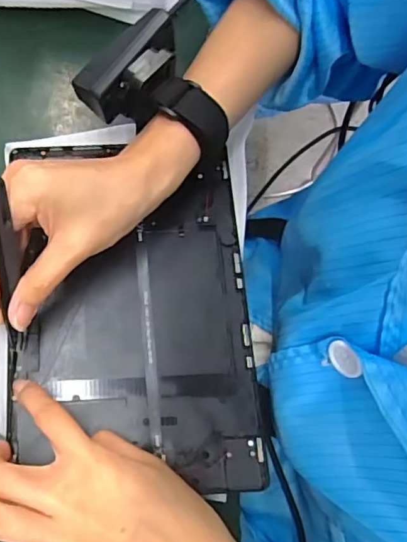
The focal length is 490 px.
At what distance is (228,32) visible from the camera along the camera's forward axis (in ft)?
1.050

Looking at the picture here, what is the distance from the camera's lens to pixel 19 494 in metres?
0.225

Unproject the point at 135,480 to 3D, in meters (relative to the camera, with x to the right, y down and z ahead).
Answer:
(-0.037, 0.107, 0.242)

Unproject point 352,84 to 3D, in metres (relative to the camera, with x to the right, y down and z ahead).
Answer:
(0.098, -0.131, 0.387)

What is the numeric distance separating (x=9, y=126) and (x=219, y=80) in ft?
0.515

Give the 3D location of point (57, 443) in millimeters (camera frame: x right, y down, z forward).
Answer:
(-80, 93, 248)

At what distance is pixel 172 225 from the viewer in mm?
346

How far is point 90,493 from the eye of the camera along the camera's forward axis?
23.2 centimetres

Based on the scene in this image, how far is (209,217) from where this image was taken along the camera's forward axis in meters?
0.352

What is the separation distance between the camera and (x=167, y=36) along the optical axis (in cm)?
32.5

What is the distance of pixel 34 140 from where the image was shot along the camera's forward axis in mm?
345

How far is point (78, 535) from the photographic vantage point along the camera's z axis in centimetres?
22.8

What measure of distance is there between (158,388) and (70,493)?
0.092m

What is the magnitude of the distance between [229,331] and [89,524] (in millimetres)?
149

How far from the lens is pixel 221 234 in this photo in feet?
1.148

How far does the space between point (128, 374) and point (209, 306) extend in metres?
0.071
